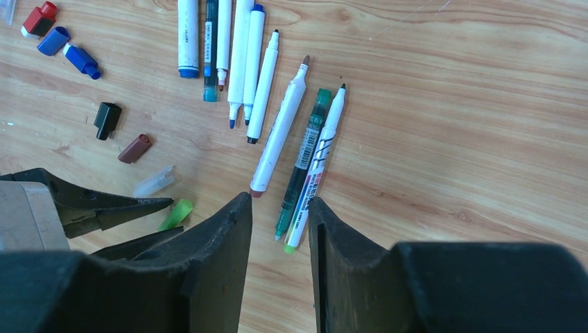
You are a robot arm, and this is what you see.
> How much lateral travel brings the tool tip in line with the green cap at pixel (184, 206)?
Left by 3.3 inches
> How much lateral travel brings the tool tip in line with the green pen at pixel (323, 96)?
Right by 1.1 inches
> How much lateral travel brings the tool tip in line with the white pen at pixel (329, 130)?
Right by 1.3 inches
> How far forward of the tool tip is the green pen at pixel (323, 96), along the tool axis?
3.5 inches
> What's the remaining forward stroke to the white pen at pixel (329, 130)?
2.8 inches
